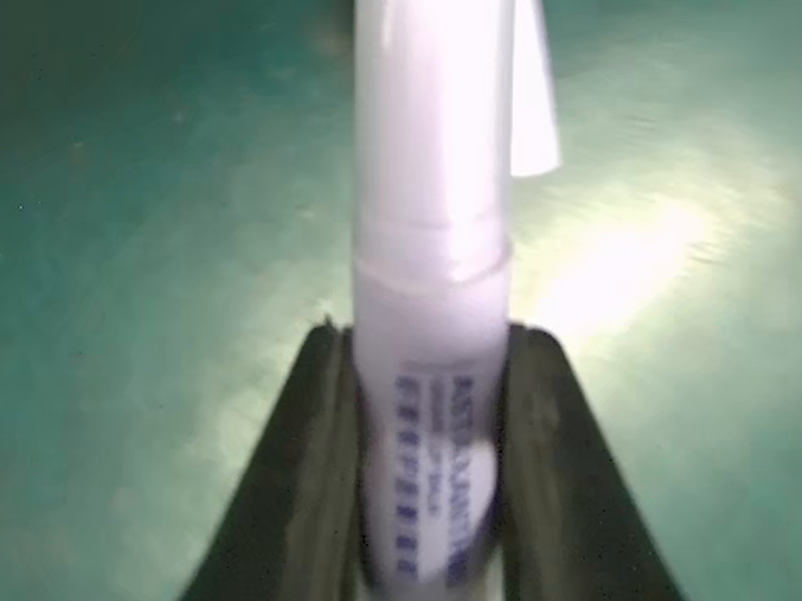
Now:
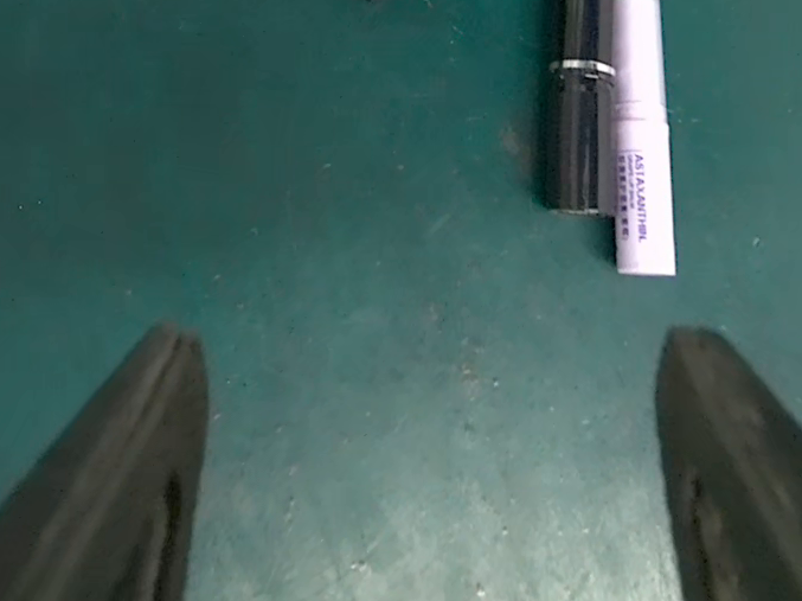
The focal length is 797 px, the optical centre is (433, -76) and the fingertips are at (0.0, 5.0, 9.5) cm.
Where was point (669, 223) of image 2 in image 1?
[547, 106]
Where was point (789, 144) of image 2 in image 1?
out of view
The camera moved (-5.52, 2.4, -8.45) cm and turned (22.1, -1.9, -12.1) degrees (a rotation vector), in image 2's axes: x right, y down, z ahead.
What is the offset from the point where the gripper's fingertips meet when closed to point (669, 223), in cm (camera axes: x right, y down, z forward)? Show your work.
Same point in image 1: (547, 106)
Lens distortion: small
Corrected for the turn = (547, 106) rotated by (-22.1, 1.9, 12.1) degrees = (513, 510)
Parallax in y = 510 − 223 = 287 px
Pixels from centre = 510 − (-76) = 586 px
Depth = (focal length × move down − pixels from centre × move ahead) ÷ parallax = (797 × 2.4 − 586 × (-8.45)) ÷ 287 = (1912.8 − (-4951.7)) ÷ 287 = 6864.5 ÷ 287 = 23.9 cm
Right of the camera ≈ 7.1 cm
Down from the camera ≈ 8.4 cm
Offset = (right, down, depth) − fingertips = (7.1, 8.4, 23.9) − (0.0, 5.0, 9.5) = (7.1, 3.4, 14.4) cm
Between the fingers? no
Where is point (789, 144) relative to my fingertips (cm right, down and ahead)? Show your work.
Same point in image 1: out of view, so can't triangulate
Depth ≈ 26.9 cm
Right of the camera ≈ 12.1 cm
Down from the camera ≈ 7.0 cm
Offset = (right, down, depth) − fingertips = (12.1, 7.0, 26.9) − (0.0, 5.0, 9.5) = (12.1, 2.0, 17.4) cm
Between the fingers? no
